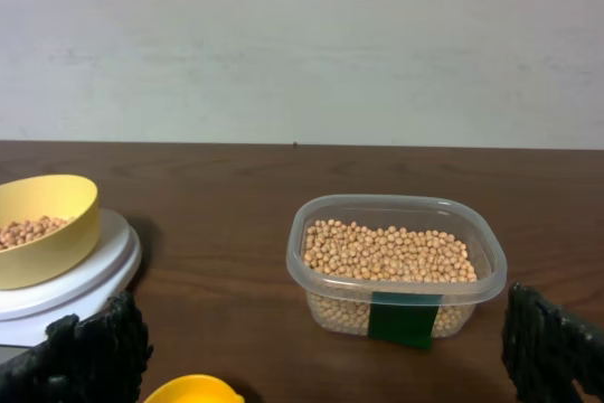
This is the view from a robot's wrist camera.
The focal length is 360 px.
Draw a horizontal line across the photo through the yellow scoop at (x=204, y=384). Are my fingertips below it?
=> No.
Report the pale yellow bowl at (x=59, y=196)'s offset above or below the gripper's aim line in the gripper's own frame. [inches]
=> 2.6 inches down.
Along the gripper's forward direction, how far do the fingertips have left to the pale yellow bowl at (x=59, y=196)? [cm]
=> 23.6 centimeters.
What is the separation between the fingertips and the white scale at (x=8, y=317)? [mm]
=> 299 millimeters.
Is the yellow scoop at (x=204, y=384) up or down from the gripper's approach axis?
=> Down.
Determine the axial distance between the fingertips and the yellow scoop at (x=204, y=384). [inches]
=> 3.2 inches.
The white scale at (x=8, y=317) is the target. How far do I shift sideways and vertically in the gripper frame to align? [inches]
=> 9.2 inches to the left / 4.9 inches down.
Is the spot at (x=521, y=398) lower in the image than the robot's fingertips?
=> Yes.
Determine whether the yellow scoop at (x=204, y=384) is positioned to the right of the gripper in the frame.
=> No.
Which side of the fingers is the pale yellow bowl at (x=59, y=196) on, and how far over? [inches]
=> 9.6 inches to the left.
